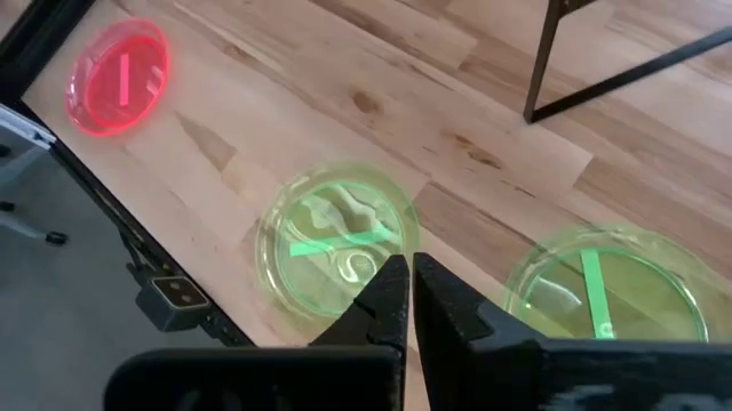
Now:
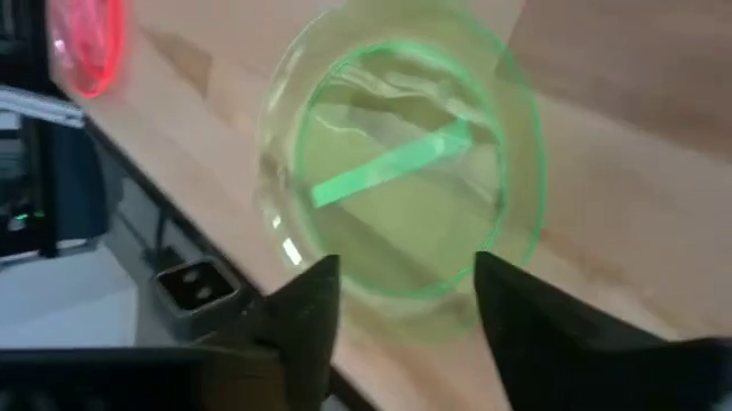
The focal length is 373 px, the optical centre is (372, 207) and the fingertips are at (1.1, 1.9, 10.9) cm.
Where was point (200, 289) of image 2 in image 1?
[182, 295]
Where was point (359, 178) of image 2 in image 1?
[324, 245]
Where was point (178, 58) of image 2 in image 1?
[204, 141]
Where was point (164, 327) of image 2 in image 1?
[147, 315]
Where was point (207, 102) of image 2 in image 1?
[221, 174]
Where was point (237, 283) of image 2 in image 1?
[206, 298]
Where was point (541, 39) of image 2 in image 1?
[424, 204]
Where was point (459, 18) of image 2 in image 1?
[393, 184]
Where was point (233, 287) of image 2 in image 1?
[205, 299]
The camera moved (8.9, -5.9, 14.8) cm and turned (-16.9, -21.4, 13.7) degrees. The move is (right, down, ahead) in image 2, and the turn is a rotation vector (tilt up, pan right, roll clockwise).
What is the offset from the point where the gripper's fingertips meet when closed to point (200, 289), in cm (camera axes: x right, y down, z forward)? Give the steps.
Same point in image 1: (182, 295)
Lens distortion: small
Corrected for the turn = (182, 295) rotated by (16.9, 21.4, -13.7) degrees = (348, 202)
Shift in x = 348 − 200 = 148 px
Pixels from centre = 348 − 372 = -24 px
Depth = (focal length × move right − pixels from centre × move ahead) ÷ shift = (373 × 8.9 − (-24) × 14.8) ÷ 148 = (3319.7 − (-355.2)) ÷ 148 = 3674.9 ÷ 148 = 24.8 cm
Right of the camera ≈ -11.6 cm
Down from the camera ≈ 5.6 cm
Offset = (right, down, depth) − fingertips = (-11.6, 5.6, 24.8) − (1.1, 1.9, 10.9) = (-12.7, 3.7, 13.9) cm
Between the fingers? no
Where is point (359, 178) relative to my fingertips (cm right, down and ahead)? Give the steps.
Same point in image 1: (324, 245)
Lens distortion: small
Corrected for the turn = (324, 245) rotated by (16.9, 21.4, -13.7) degrees = (463, 127)
Shift in x = 463 − 359 = 104 px
Pixels from centre = 463 − 372 = 91 px
Depth = (focal length × move right − pixels from centre × move ahead) ÷ shift = (373 × 8.9 − 91 × 14.8) ÷ 104 = (3319.7 − 1346.8) ÷ 104 = 1972.9 ÷ 104 = 19.0 cm
Right of the camera = (x − centre x) × depth ÷ focal length = (359 − 372) × 19.0 ÷ 373 = -0.7 cm
Down from the camera = (y − centre y) × depth ÷ focal length = (178 − 207) × 19.0 ÷ 373 = -1.5 cm
Offset = (right, down, depth) − fingertips = (-0.7, -1.5, 19.0) − (1.1, 1.9, 10.9) = (-1.8, -3.4, 8.1) cm
Between the fingers? no
